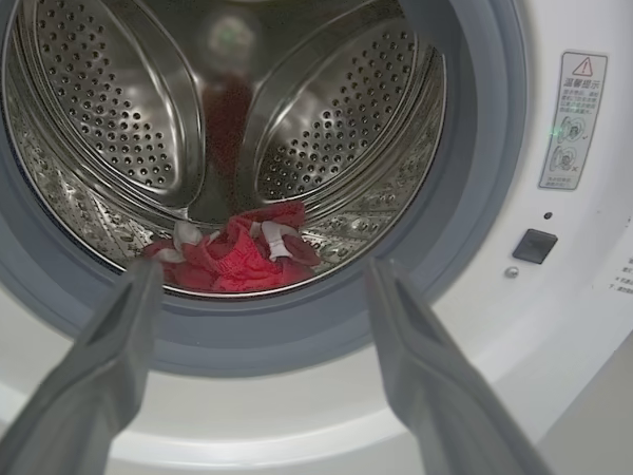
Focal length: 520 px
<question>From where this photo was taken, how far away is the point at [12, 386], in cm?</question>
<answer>36.6 cm, roughly.</answer>
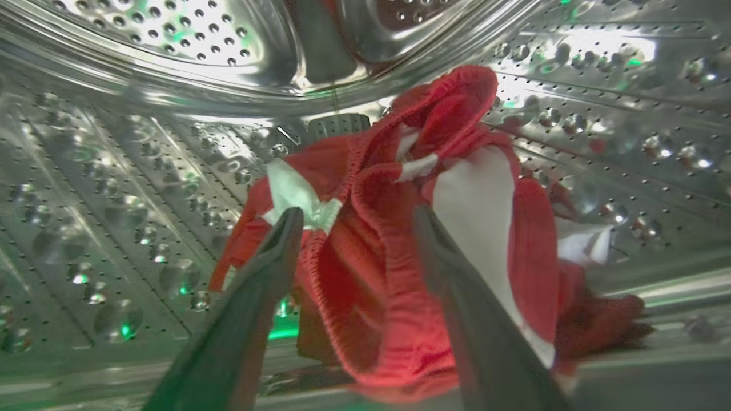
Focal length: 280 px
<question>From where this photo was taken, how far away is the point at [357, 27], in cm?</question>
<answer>27.8 cm, roughly.</answer>
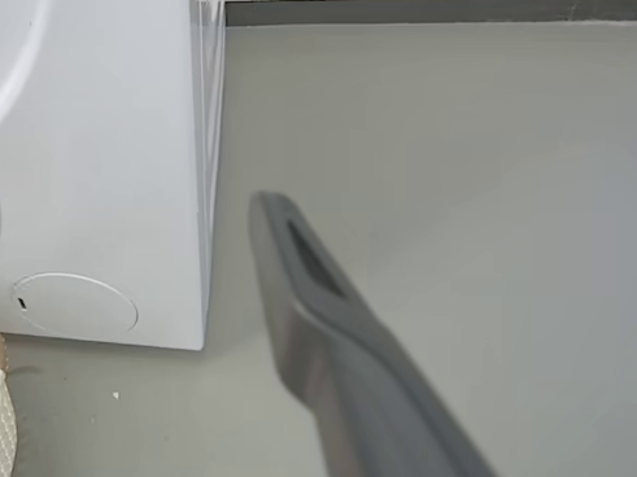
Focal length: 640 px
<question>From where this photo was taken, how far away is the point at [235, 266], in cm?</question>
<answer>70.8 cm, roughly.</answer>
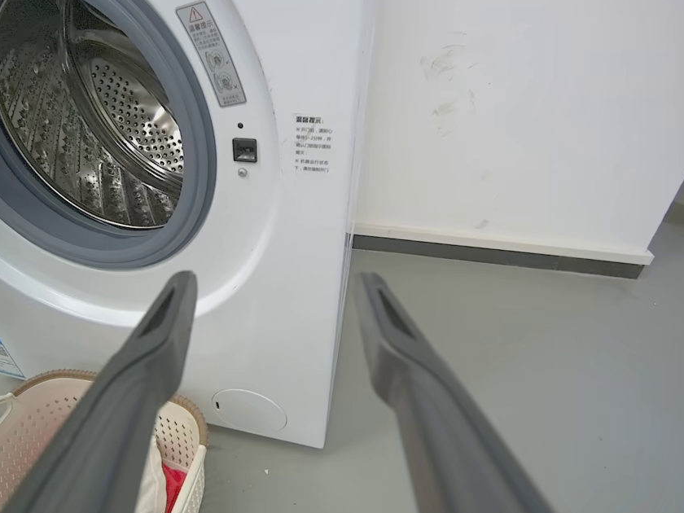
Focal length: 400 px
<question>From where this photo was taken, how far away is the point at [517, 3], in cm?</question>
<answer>78.9 cm, roughly.</answer>
